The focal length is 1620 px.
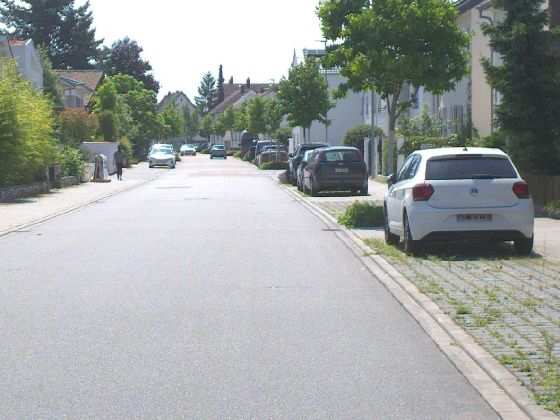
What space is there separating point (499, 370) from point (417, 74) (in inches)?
791

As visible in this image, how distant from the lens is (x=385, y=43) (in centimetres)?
3026

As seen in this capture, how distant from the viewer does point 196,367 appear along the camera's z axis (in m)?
11.2

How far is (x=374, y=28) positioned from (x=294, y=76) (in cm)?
3845

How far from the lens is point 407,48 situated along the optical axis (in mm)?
31308

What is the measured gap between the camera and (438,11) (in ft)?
98.2

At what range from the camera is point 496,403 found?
10000 mm

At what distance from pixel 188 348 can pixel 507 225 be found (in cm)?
990

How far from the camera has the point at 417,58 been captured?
2963 centimetres

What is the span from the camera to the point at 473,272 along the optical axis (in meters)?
19.1

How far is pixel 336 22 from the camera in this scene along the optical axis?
31695 mm

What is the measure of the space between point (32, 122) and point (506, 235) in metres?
26.0

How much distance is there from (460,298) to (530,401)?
238 inches

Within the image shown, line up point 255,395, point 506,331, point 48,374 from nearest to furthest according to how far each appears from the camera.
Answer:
point 255,395 < point 48,374 < point 506,331

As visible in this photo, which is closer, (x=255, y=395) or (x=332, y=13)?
(x=255, y=395)

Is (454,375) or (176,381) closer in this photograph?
(176,381)

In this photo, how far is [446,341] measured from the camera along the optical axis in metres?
13.0

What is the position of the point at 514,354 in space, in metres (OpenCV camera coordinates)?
(1.71, 1.05, 11.95)

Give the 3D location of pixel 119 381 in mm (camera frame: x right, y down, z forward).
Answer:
(-1048, 1112, 10563)

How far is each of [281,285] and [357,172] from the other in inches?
1243

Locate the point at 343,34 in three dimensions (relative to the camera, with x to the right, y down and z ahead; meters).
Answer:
(1.24, -3.42, 31.79)

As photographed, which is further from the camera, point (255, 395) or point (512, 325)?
point (512, 325)

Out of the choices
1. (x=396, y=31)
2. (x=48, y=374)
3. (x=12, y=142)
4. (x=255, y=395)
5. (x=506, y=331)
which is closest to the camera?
(x=255, y=395)
